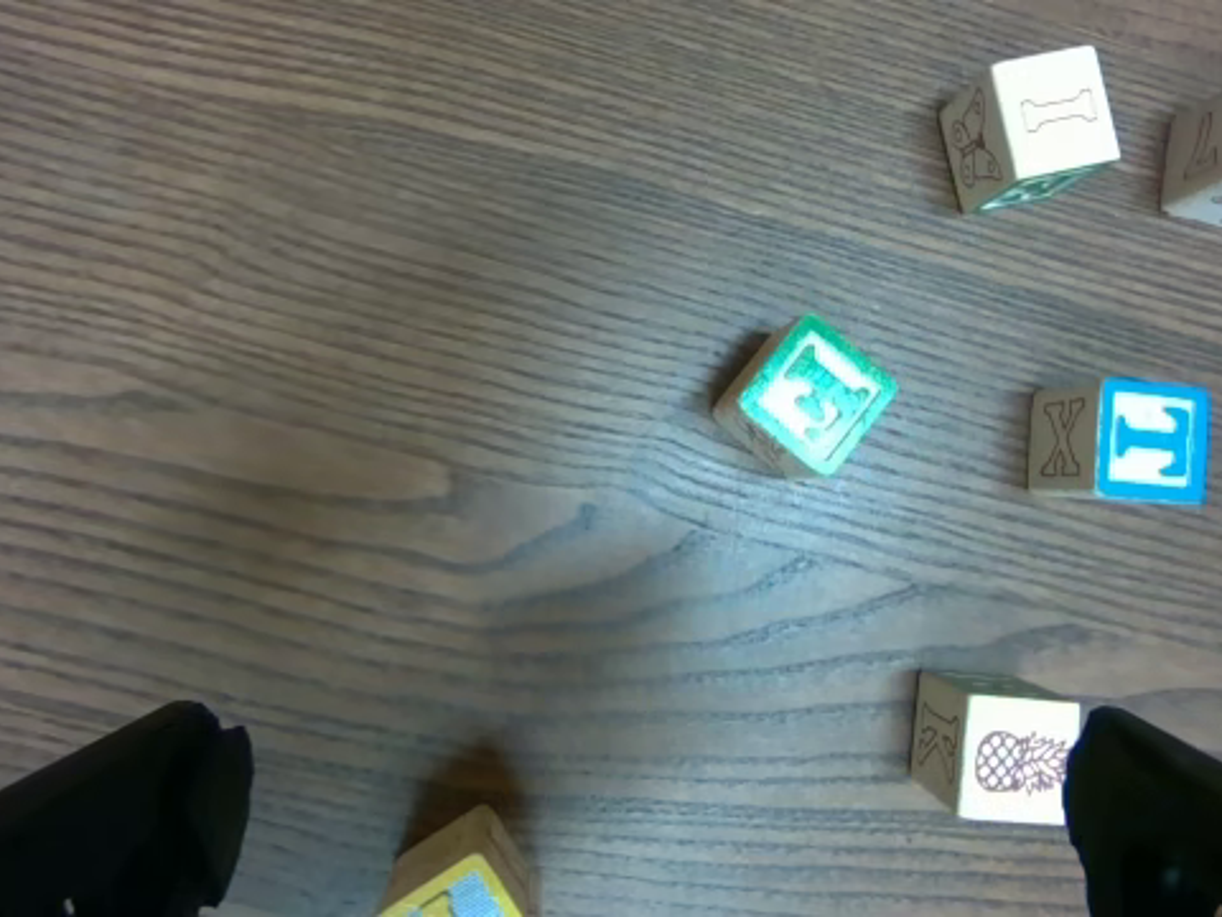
### open gripper how much for the green-faced cube near (805, 403) (m)? Digits only.
0.032

### Need depth of the blue-faced cube near (1116, 429) from the camera. Measure in m. Digits only.
0.209

### Find the distance between the green-faced cube near (805, 403) and the camera. Measure in m. Digits only.
0.202

